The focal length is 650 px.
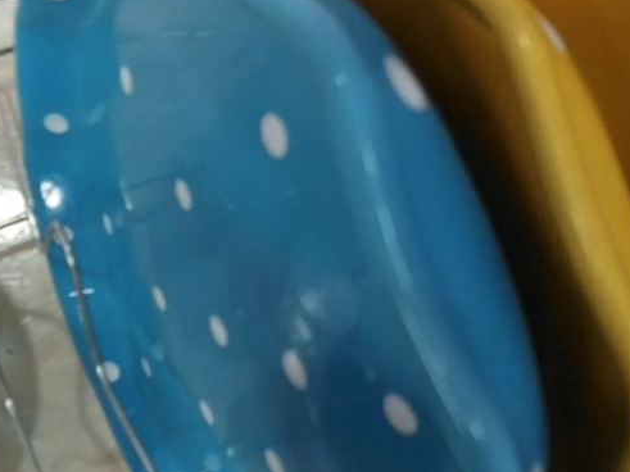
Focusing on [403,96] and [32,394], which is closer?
[403,96]

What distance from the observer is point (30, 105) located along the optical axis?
0.180 meters

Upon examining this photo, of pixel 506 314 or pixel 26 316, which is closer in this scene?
pixel 506 314

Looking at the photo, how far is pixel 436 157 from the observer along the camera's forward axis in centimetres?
7.5

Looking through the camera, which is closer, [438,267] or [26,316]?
[438,267]

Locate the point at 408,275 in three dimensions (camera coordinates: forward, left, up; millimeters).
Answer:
(71, -10, -4)

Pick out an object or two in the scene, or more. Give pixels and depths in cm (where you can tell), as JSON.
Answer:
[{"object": "blue plate", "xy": [281, 236]}, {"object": "orange plates", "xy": [536, 171], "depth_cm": 7.4}]

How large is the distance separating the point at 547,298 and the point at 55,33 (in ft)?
0.441

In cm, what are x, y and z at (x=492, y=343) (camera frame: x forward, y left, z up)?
(7.2, -2.0, -1.2)

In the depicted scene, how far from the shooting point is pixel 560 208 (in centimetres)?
7.2

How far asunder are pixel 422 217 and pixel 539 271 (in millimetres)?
18

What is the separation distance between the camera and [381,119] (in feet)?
0.234

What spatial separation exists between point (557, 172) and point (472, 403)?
27 mm

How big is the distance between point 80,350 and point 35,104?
0.286ft

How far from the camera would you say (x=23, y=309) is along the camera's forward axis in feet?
0.764

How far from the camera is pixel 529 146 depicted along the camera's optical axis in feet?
0.240

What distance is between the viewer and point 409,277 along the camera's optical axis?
0.071 m

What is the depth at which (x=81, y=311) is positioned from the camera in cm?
21.3
